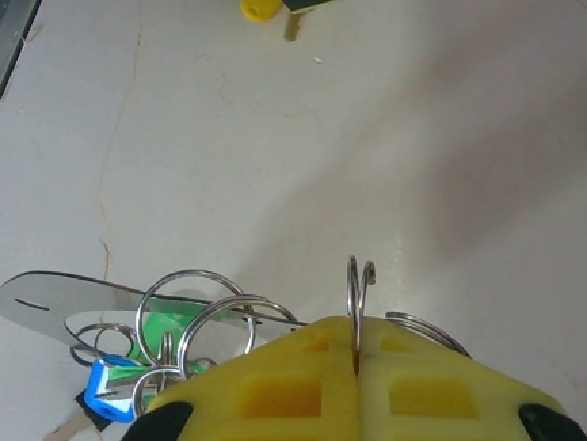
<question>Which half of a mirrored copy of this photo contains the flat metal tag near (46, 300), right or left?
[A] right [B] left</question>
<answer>[A]</answer>
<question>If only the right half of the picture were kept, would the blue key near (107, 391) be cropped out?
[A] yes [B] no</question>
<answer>[A]</answer>
